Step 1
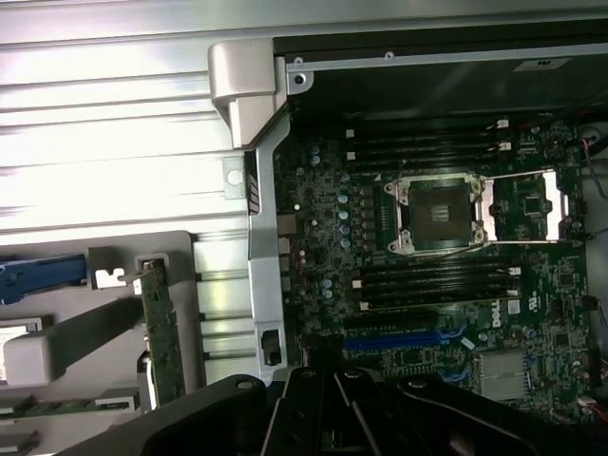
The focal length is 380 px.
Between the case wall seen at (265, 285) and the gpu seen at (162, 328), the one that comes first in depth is the case wall.
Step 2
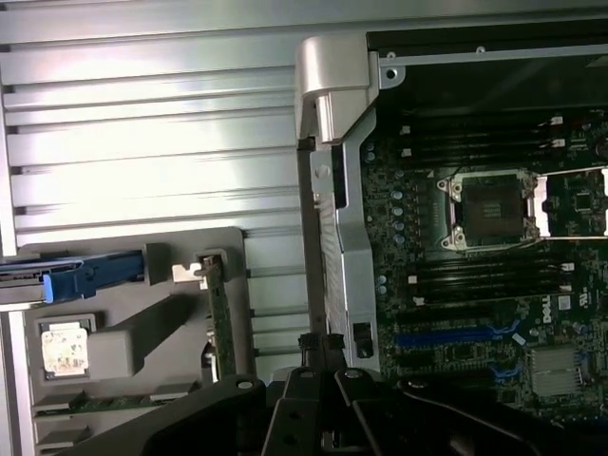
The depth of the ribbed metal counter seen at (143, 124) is 14.5 inches.
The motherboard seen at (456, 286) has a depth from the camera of 14.0 inches.
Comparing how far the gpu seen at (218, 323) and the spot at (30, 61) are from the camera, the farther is the spot at (30, 61).
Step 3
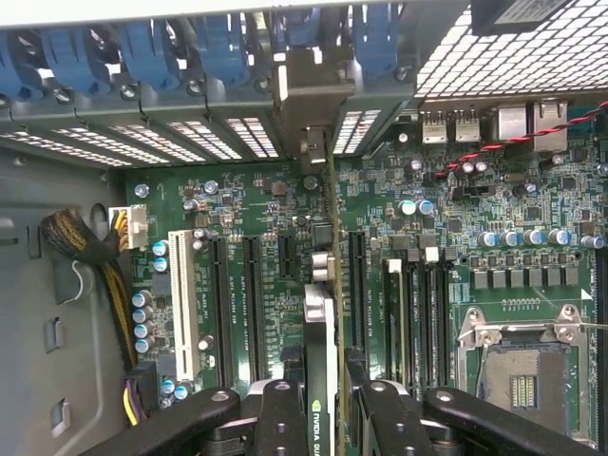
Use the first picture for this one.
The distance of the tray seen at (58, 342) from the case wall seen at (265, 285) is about 5.8 inches.
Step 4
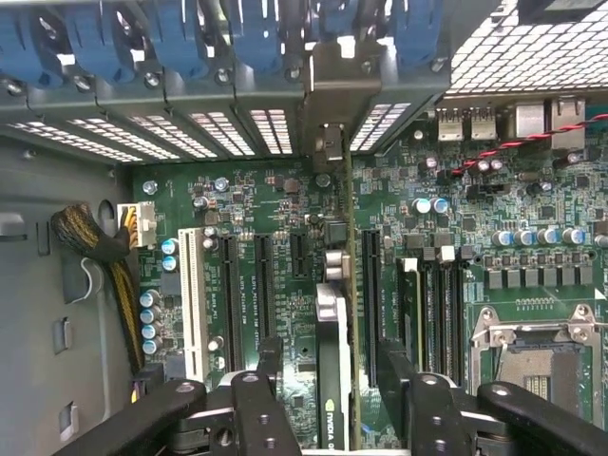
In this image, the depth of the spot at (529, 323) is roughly 8.5 inches.
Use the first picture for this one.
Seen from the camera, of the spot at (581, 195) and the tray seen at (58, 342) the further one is the spot at (581, 195).
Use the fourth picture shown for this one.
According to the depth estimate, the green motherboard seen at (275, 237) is 8.6 inches from the camera.
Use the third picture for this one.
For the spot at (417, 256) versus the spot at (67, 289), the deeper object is the spot at (417, 256).
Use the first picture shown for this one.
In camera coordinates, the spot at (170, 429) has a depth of 3.2 inches.
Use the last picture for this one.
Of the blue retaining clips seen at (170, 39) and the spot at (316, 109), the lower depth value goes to the blue retaining clips seen at (170, 39).
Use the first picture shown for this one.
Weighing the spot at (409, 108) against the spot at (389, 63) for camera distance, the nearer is the spot at (389, 63).
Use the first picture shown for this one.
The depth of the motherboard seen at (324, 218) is 13.9 inches.
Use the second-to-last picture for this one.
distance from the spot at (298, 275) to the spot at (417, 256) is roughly 2.7 inches
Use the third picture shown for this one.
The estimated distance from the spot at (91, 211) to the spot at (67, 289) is 1.8 inches.
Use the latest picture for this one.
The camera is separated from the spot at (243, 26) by 3.6 inches.
